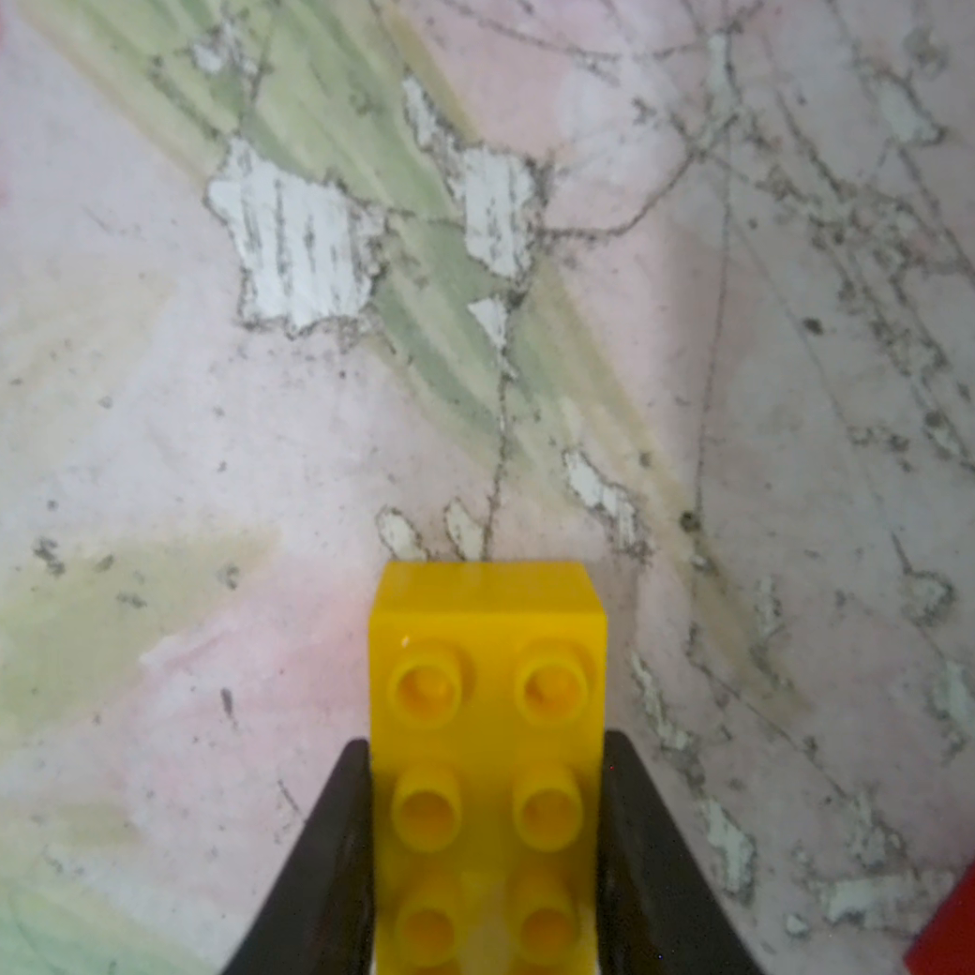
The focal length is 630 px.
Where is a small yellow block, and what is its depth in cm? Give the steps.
Pixel: (486, 636)
Opposite edges: (373, 776), (600, 776)
Size in pixels = 600 − 373 = 227 px
True size ≈ 3.0 cm
Depth = focal length × true size / size in pixels = 630 × 3.0 / 227 = 8.3 cm
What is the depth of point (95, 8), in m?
0.090
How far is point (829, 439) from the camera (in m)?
0.099
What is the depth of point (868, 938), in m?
0.111
